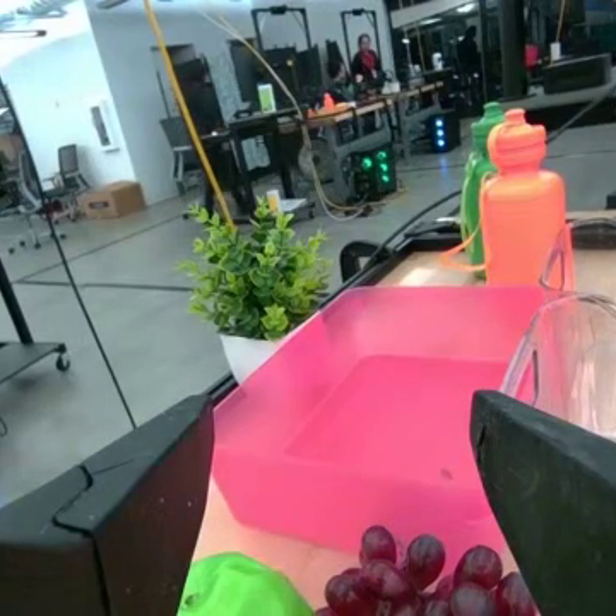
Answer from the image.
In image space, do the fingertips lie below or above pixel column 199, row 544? above
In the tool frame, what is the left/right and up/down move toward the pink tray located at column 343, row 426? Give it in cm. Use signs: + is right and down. [3.1, 17.6]
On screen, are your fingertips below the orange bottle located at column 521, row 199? yes
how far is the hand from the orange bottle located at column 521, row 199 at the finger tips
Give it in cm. 39.9
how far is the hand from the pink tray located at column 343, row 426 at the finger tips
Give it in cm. 33.4
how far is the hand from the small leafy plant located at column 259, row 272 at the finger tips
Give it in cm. 34.1
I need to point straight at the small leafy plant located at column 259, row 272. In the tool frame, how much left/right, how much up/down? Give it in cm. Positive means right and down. [-3.5, 6.5]
